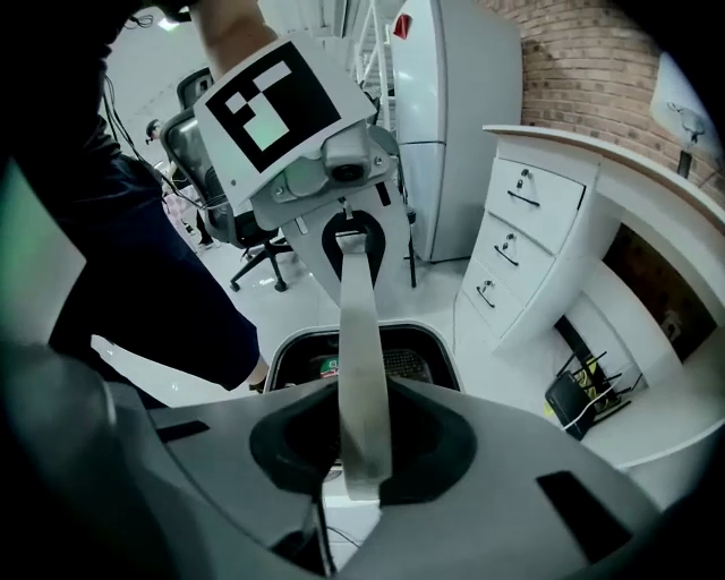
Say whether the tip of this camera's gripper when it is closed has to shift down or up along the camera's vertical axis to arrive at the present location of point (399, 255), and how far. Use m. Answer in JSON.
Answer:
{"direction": "up", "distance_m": 0.082}

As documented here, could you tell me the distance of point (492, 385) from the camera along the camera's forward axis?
512mm

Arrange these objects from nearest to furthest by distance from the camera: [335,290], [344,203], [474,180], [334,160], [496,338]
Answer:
[334,160], [344,203], [335,290], [496,338], [474,180]

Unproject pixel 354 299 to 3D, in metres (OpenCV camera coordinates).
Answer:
(-0.008, 0.006, 0.121)

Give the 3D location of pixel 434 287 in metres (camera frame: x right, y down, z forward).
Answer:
(0.383, -0.023, 0.912)

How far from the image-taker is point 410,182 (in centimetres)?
89.9

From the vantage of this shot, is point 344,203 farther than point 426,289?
No

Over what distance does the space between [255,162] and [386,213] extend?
88 millimetres

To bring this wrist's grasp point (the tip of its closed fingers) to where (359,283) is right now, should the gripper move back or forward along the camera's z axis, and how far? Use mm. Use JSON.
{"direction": "forward", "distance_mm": 20}

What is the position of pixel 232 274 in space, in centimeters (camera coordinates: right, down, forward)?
(-112.3, -14.0, 122.5)

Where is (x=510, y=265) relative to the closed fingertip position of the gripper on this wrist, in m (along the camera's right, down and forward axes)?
(0.479, -0.137, 0.351)

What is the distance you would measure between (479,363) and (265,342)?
964 millimetres

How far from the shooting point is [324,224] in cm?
11.8

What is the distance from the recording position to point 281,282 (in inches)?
38.70

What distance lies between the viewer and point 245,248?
0.816 m

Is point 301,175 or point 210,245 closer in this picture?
point 301,175

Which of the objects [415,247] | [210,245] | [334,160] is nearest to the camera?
[334,160]

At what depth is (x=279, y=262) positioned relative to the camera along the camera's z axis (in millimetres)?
1253

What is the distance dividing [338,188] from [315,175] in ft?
0.057

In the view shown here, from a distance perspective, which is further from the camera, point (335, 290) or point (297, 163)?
point (335, 290)

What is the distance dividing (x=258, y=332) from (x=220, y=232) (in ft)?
1.855

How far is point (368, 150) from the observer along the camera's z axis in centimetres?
7.6

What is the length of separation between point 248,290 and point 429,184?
1.283m

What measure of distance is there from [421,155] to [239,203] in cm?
96.4

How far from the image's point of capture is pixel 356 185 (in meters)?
0.098

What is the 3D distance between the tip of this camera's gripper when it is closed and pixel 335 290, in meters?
0.070

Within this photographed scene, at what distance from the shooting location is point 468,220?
86.8 centimetres
